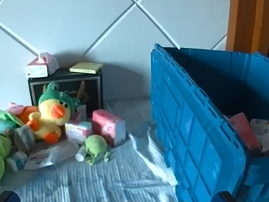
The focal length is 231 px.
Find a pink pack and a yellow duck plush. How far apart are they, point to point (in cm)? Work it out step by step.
Pink pack: at (107, 126), depth ≈ 72.5 cm
Yellow duck plush: at (51, 115), depth ≈ 71.0 cm
Difference in the image plane ≈ 18.2 cm
Depth difference = 72.5 − 71.0 = 1.5 cm
Straight-line distance = √(difference in the image plane² + depth difference²) = √(18.2² + 1.5²) = 18.3 cm
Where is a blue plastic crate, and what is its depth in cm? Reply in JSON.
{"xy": [199, 146], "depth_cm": 33.8}
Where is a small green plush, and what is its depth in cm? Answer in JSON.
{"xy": [97, 146], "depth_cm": 69.5}
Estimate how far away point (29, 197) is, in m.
0.561
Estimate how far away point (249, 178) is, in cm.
23.5
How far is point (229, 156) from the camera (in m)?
0.253
